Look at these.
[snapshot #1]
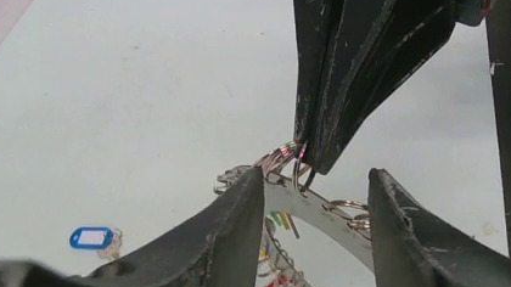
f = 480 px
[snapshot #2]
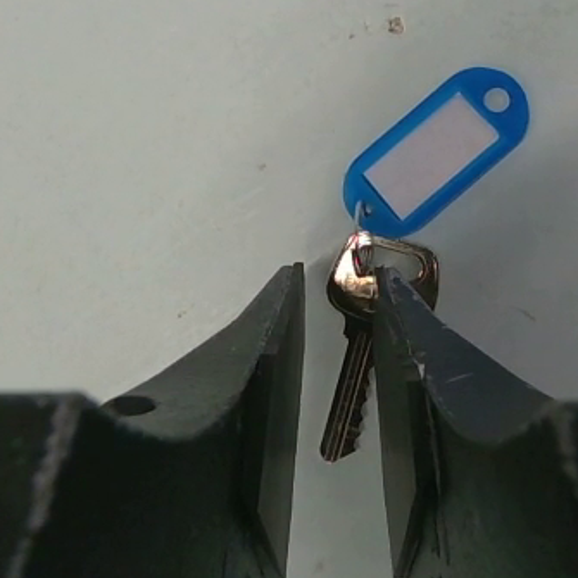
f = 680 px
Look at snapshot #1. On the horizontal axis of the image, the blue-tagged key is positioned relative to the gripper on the left.
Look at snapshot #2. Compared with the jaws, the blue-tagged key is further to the right in the image.
